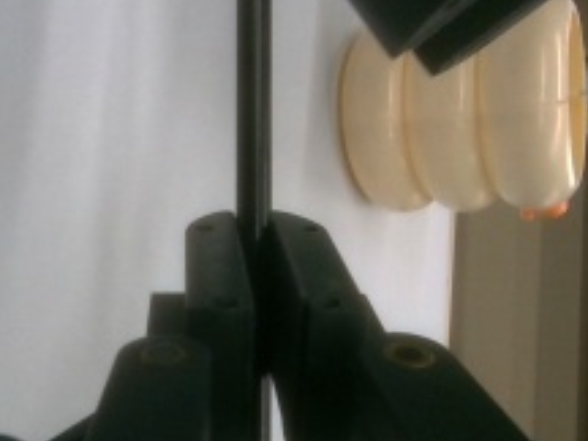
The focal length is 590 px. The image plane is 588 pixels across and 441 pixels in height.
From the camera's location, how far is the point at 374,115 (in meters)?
0.287

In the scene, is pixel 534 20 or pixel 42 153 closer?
pixel 42 153

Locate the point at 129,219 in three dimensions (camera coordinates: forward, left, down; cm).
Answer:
(17.8, 5.1, 0.0)

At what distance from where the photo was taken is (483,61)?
0.871 ft

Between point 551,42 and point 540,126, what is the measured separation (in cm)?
3.4

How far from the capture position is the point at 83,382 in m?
0.164

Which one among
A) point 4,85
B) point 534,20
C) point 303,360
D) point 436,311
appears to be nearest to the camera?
point 303,360

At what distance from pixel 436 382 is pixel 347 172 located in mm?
261

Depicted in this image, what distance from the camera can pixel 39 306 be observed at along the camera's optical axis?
0.149 metres

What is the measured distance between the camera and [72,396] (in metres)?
0.160

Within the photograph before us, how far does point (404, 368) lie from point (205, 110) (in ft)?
0.518

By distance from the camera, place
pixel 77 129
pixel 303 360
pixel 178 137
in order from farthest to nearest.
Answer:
pixel 178 137, pixel 77 129, pixel 303 360

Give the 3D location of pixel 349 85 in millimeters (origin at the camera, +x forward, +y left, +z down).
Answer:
(290, -25, -64)

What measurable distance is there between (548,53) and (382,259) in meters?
0.158

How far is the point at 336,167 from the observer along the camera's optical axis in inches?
12.26

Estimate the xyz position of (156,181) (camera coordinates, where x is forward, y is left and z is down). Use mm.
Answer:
(189, 45, -13)

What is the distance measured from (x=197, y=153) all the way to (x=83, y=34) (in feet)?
0.204

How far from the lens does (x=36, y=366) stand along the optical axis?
149 millimetres

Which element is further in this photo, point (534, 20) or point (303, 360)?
point (534, 20)

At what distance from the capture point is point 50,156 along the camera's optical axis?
150mm

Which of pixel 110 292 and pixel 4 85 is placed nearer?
pixel 4 85

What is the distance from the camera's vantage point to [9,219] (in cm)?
14.0

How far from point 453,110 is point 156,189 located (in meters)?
0.145
